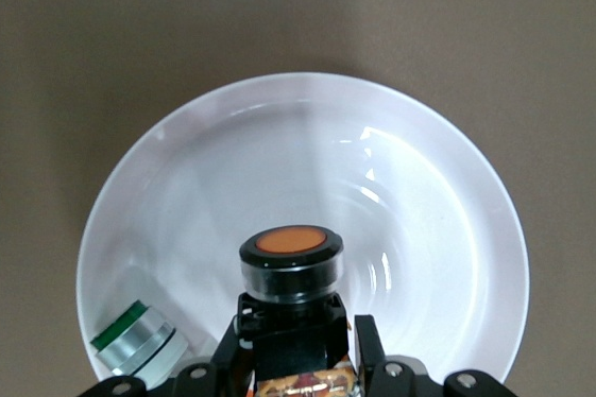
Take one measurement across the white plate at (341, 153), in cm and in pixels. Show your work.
Real size ≈ 17.4 cm
Edges: (88, 224), (520, 229)
Size in pixels = √((520 - 88)² + (229 - 224)²) = 432 px
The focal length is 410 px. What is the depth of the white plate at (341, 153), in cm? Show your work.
Distance from the camera = focal length × real size / size in pixels = 410 × 17.4 / 432 = 16.5 cm
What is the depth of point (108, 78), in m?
0.168
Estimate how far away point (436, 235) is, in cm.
18.1
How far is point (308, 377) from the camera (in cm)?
13.5
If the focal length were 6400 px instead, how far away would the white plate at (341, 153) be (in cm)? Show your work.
Distance from the camera = focal length × real size / size in pixels = 6400 × 17.4 / 432 = 257.8 cm
